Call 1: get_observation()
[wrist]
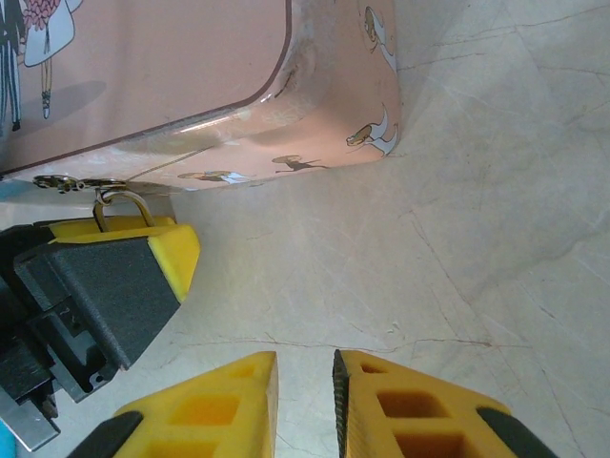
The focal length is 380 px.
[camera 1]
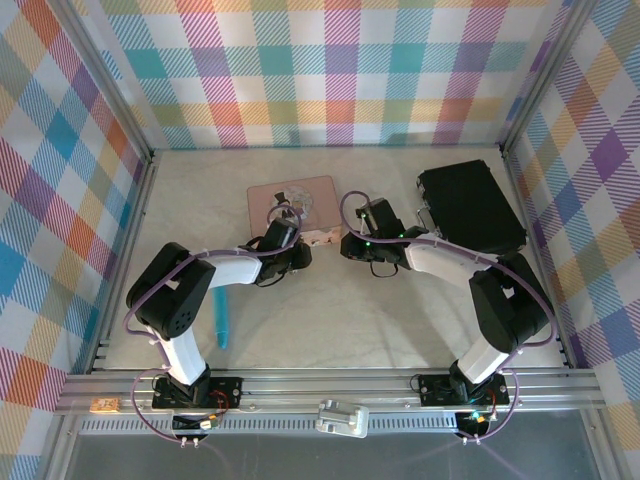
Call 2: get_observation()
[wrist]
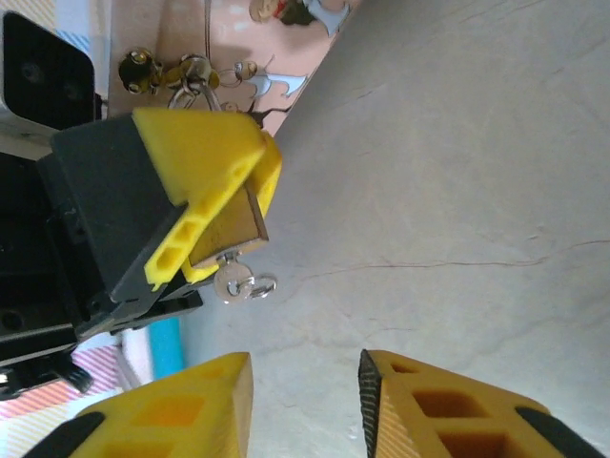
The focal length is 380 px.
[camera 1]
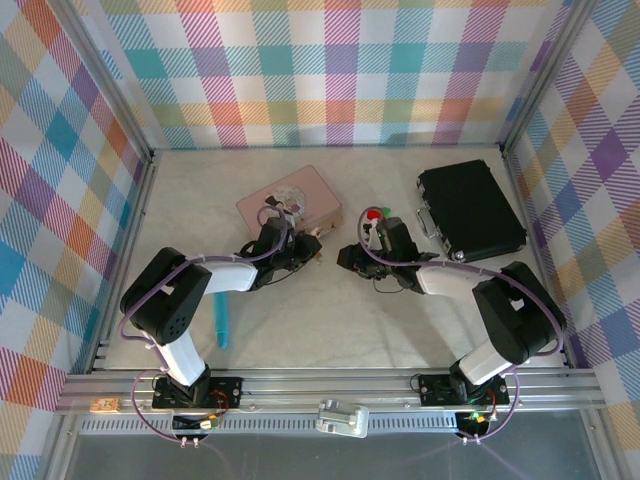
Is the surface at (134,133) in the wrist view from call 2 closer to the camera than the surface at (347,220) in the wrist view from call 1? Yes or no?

Yes.

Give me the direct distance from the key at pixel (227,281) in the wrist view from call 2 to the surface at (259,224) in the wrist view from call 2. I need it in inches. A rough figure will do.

Approx. 1 inch.

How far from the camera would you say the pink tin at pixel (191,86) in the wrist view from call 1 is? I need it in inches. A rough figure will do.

Approx. 4 inches.

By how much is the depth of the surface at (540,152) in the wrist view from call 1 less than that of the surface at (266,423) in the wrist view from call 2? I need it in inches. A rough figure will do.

5 inches.

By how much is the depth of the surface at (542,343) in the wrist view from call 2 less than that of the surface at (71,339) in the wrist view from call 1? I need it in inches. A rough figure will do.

1 inch.

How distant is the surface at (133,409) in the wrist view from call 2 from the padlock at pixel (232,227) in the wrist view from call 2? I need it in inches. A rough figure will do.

Approx. 3 inches.

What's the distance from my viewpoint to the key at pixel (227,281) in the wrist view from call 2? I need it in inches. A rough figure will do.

Approx. 5 inches.

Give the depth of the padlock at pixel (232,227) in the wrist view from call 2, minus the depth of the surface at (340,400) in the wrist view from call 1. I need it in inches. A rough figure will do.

2 inches.

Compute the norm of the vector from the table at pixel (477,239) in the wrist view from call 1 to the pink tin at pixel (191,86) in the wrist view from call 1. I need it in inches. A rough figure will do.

Approx. 4 inches.

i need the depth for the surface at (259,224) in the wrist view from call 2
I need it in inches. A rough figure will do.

Approx. 5 inches.

